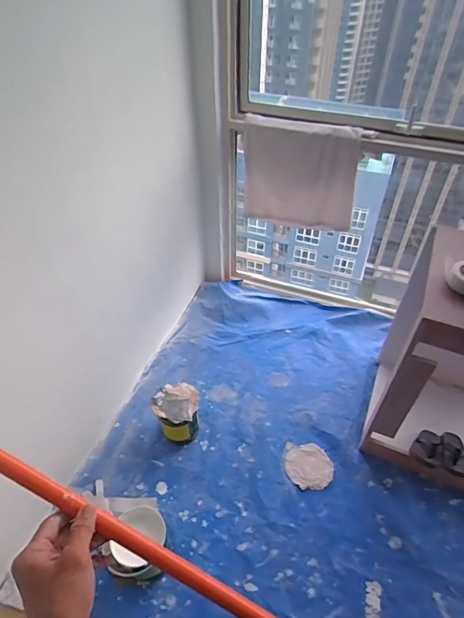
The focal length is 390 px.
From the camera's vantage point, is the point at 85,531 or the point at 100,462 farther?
the point at 100,462

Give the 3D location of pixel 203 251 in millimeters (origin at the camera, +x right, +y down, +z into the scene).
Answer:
(-154, -316, 2153)

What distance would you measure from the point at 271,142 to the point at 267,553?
161.2 cm

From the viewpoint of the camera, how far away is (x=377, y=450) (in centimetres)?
159.1

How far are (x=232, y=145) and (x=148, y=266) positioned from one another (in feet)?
2.228

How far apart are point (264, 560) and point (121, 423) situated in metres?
0.774

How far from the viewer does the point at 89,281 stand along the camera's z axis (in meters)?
1.594

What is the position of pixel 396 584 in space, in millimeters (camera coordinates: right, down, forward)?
(552, 924, 1319)

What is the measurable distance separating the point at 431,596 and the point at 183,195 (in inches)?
71.05

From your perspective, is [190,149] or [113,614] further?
[190,149]

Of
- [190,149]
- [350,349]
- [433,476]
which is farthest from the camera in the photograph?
[350,349]

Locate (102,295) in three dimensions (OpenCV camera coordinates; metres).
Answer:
(-0.543, -0.056, 1.644)

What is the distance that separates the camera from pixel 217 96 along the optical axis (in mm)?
1635

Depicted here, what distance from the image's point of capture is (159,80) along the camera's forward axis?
4.616ft

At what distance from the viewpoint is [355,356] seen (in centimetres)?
198.5

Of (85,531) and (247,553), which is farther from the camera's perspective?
(247,553)

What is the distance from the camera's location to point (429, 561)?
4.473ft

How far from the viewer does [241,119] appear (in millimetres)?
1729

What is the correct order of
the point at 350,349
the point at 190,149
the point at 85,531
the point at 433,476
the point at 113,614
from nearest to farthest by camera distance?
the point at 85,531, the point at 113,614, the point at 433,476, the point at 190,149, the point at 350,349

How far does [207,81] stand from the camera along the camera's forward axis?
62.36 inches

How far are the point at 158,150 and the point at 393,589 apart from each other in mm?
1793

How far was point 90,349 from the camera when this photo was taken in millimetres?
1636

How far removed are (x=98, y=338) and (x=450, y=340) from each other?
1296 mm
